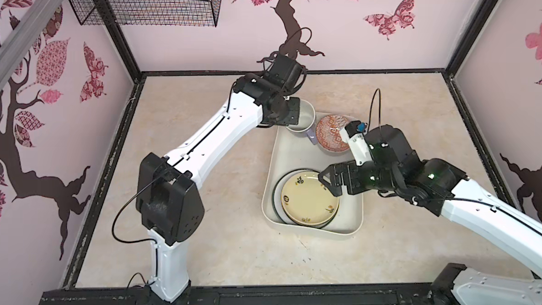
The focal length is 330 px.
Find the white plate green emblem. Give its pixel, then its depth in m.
(278, 187), 0.917 m
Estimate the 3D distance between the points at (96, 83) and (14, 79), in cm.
31.6
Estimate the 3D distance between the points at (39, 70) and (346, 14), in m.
0.873
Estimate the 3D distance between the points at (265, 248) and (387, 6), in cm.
82.4
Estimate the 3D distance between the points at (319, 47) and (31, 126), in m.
0.896
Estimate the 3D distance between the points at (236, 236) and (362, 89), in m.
0.654
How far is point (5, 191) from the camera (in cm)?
68.4
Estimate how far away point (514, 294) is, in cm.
53.1
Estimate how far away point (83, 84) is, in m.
0.957
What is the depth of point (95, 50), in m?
0.994
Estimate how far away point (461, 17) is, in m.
1.135
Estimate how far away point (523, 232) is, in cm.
45.8
